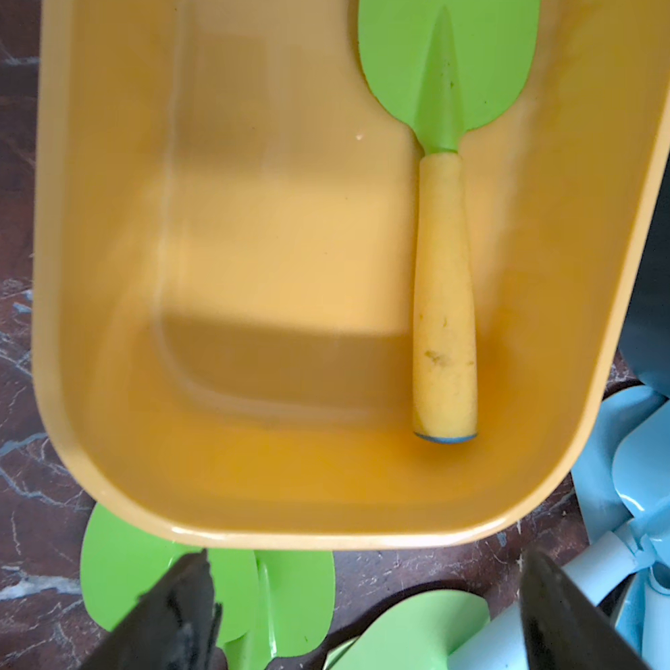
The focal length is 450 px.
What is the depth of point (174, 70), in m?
0.16
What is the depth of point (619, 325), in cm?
14.5
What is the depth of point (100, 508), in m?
0.17
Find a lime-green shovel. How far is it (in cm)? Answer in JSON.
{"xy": [449, 4], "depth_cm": 16.6}
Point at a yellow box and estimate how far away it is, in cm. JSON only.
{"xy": [228, 164], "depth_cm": 16.7}
